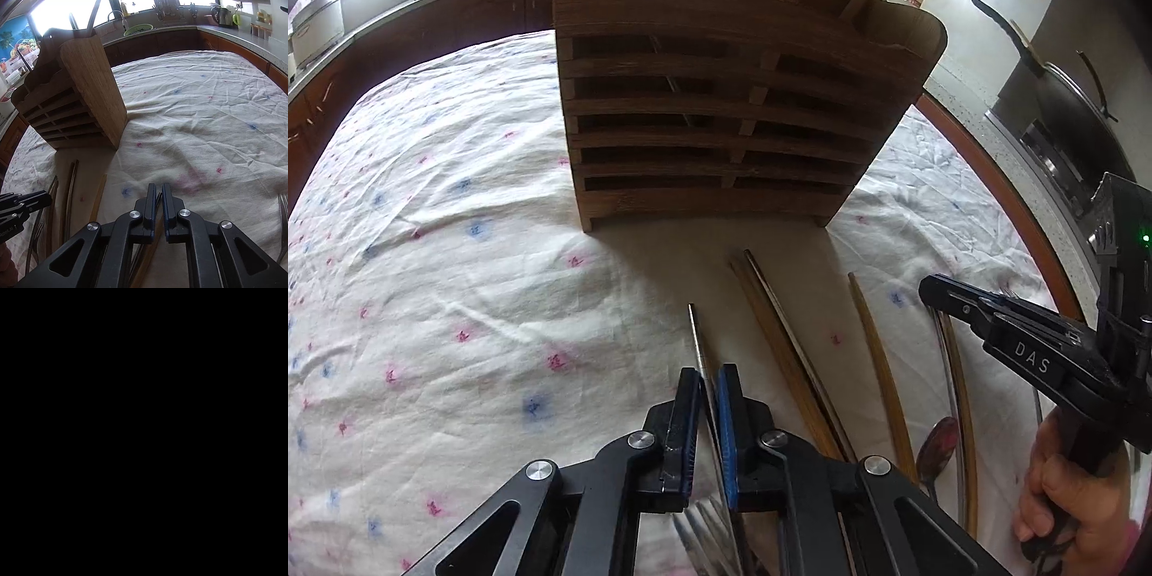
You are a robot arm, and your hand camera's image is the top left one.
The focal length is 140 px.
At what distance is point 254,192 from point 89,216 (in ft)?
0.558

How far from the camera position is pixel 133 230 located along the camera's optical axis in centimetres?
6.7

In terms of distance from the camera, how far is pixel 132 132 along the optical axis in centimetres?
18.2

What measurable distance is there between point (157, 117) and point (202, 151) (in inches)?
3.17

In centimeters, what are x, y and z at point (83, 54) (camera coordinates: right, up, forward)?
(-5.9, 8.5, 9.9)

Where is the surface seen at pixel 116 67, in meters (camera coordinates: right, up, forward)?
(-0.092, 0.244, 0.381)

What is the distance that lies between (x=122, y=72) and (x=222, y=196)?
1.205 feet

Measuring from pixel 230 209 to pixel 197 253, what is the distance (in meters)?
0.071

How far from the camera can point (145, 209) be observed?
0.268 ft

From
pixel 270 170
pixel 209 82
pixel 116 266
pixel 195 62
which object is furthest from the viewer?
pixel 195 62

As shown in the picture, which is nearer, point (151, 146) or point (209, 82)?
point (151, 146)

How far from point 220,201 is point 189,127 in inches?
3.73

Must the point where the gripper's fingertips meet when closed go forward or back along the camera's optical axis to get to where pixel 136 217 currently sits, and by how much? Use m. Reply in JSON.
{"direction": "back", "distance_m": 0.053}

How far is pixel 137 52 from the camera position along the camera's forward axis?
3.366ft

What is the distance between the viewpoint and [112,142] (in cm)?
16.2

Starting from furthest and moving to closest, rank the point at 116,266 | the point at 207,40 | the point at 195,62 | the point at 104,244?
the point at 207,40 > the point at 195,62 > the point at 104,244 > the point at 116,266

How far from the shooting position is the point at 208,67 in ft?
0.832

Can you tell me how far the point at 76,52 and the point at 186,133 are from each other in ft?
0.482

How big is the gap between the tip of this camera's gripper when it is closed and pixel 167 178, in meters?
0.014

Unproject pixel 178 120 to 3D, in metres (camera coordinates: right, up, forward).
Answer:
(0.044, 0.031, 0.172)

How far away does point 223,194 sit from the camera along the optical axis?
0.333 feet

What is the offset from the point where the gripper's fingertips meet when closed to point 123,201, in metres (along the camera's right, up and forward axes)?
(-0.035, -0.013, 0.000)

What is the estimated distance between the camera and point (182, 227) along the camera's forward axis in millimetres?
67

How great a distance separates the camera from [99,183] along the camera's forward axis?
14.7 centimetres

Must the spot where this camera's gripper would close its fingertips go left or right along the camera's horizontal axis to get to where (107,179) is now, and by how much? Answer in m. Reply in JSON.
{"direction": "left", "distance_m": 0.055}

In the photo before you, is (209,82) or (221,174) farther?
(209,82)

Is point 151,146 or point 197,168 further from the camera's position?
point 151,146
